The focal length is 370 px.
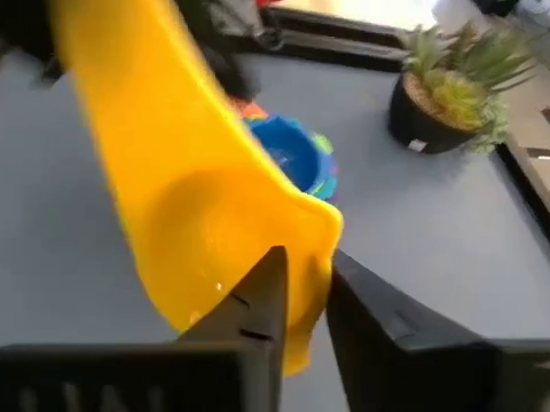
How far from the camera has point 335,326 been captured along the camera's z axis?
0.299ft

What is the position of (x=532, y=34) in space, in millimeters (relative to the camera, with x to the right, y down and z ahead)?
(1905, -1269, 2713)

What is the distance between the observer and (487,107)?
14.01 inches

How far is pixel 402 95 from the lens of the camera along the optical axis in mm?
358

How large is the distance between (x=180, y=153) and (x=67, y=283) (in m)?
0.18

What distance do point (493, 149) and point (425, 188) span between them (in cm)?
13.5

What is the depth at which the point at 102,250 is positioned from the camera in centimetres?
24.9

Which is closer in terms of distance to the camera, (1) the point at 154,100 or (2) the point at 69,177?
(1) the point at 154,100

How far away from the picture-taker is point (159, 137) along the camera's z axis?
0.10m

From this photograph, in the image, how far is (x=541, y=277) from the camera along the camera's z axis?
0.34m

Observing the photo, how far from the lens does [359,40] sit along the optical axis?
0.45m

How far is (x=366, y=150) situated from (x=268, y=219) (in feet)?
0.98

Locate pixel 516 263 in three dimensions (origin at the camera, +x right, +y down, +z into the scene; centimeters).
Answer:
(22.6, 5.4, 34.4)

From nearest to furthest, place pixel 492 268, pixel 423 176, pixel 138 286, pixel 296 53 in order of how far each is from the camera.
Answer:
pixel 138 286 < pixel 492 268 < pixel 423 176 < pixel 296 53

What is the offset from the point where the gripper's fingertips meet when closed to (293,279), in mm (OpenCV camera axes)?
(-7, 0, -15)

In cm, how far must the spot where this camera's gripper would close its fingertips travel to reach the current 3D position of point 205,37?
9.1

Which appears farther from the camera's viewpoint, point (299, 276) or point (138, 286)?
point (138, 286)

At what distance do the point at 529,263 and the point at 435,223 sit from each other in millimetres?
100

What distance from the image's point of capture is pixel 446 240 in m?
0.34

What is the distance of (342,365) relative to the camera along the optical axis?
0.09 meters

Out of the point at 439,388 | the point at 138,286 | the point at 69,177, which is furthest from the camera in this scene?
the point at 69,177

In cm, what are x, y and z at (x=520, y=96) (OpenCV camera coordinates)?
(148.6, -66.2, 221.8)

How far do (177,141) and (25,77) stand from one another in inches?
11.56

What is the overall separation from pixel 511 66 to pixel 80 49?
37.8cm

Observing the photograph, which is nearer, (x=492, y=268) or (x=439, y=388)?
(x=439, y=388)

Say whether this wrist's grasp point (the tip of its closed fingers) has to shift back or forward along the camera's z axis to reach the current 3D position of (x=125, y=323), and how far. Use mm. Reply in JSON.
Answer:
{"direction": "forward", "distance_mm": 120}

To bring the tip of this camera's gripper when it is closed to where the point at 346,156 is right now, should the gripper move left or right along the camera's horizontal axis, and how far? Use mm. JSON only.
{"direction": "right", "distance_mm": 58}
